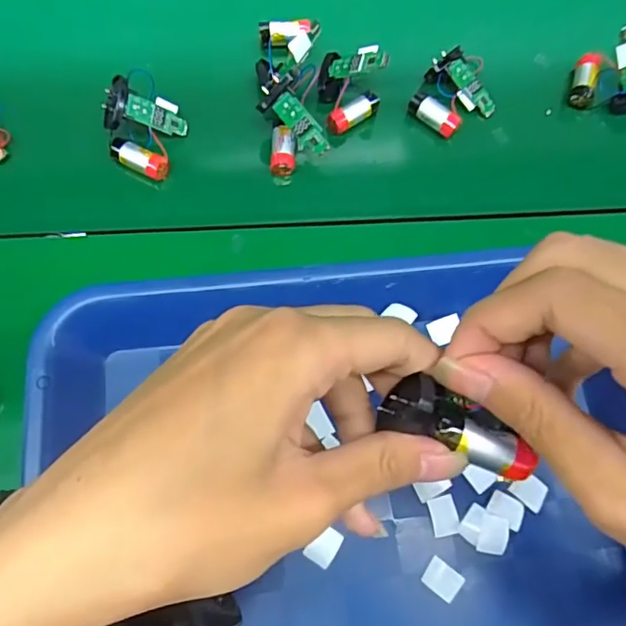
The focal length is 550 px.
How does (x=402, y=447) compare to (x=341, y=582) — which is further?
(x=341, y=582)

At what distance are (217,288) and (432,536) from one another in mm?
177

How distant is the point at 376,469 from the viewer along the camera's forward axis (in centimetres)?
17.2

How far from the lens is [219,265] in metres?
0.358

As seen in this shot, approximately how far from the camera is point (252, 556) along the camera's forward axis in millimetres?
142

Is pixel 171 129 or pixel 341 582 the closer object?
pixel 341 582

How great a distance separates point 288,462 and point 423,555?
172 millimetres

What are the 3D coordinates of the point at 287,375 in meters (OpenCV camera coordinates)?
(-0.007, 0.016, 0.143)

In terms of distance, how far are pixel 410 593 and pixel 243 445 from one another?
0.195 meters

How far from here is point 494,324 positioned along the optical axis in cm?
16.4

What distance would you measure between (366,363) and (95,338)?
0.617ft

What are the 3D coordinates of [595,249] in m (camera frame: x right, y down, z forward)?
(0.082, -0.019, 0.159)

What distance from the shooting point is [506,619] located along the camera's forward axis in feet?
0.934

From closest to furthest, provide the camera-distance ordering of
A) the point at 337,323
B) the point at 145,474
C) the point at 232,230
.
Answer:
the point at 145,474
the point at 337,323
the point at 232,230

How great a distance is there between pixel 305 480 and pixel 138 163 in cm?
26.7

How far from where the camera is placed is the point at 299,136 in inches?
13.90

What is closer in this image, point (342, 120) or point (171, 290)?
point (171, 290)

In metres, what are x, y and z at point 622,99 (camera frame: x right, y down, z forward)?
(0.219, -0.151, 0.387)

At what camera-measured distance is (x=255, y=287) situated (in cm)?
30.4

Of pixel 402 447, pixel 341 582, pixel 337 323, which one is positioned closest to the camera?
pixel 337 323

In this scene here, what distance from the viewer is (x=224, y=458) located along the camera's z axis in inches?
5.42

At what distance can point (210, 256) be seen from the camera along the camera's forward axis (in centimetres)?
35.8

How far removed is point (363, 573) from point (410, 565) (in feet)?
0.081
